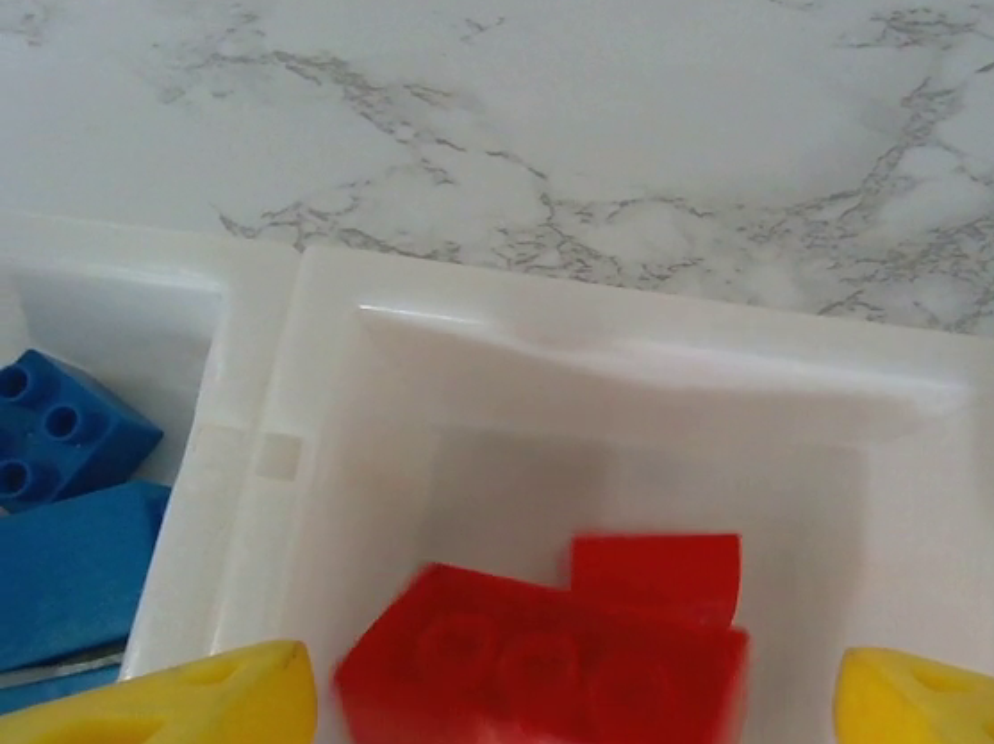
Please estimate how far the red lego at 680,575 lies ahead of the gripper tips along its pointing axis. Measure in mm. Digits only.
48
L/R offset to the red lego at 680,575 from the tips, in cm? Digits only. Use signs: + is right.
2.2
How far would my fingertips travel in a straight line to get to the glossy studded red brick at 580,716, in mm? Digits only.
14
